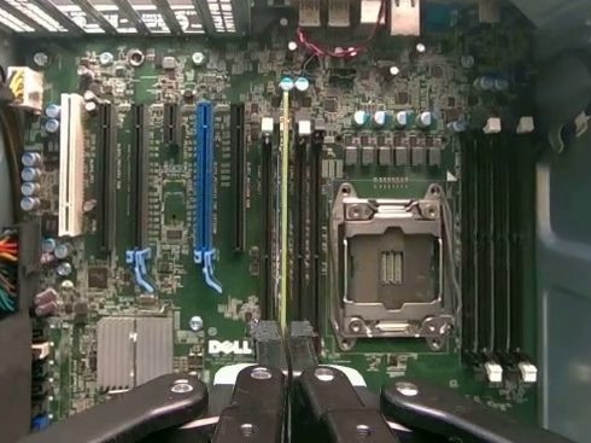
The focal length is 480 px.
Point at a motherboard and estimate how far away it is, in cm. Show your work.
Location: (227, 186)
Edges: (43, 224), (531, 213)
Span in pixels = √((531 − 43)² + (224 − 213)²) = 488 px
Real span ≈ 30.7 cm
Distance from the camera = focal length × real span / span in pixels = 480 × 30.7 / 488 = 30.2 cm
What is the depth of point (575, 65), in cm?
26.0
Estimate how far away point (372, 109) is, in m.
0.301
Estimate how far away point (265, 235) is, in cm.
29.6
